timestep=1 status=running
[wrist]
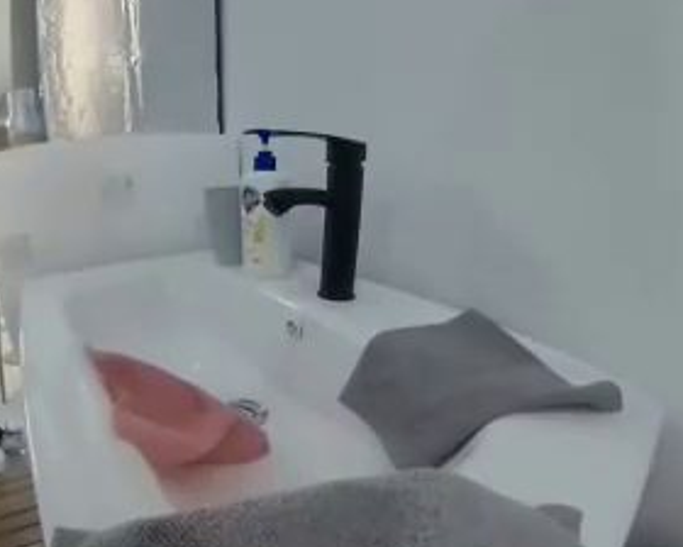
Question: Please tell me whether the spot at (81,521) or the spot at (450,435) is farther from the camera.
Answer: the spot at (450,435)

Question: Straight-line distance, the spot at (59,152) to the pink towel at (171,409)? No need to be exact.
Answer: 23 inches

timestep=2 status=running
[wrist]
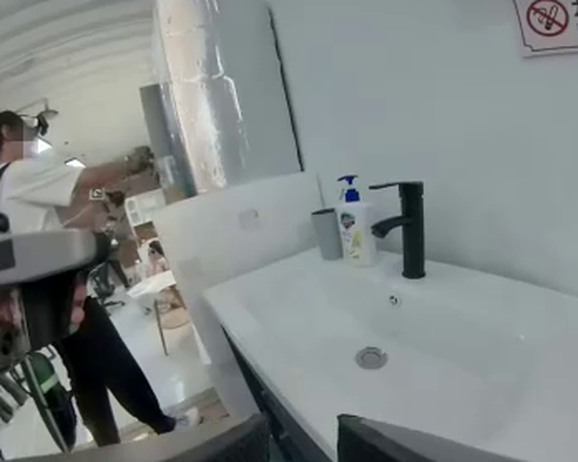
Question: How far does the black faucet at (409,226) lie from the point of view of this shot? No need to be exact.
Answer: 17 inches

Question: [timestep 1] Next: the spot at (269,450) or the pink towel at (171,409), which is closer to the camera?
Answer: the pink towel at (171,409)

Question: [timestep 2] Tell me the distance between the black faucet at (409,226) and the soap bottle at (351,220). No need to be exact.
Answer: 5 inches

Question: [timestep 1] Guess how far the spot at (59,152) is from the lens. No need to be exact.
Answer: 22 inches

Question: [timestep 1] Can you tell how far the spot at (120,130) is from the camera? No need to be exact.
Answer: 27 inches

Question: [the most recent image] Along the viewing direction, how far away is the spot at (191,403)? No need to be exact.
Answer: 54 inches

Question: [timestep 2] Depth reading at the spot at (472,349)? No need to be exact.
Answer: 11 inches

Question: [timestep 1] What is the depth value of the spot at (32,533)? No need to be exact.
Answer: 29 inches

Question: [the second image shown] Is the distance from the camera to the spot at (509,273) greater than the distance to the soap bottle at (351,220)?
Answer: no

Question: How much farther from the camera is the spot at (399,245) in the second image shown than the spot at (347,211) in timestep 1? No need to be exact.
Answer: 6 inches

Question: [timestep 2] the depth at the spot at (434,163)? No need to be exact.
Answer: 19 inches

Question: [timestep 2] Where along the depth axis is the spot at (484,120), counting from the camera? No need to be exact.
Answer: 14 inches

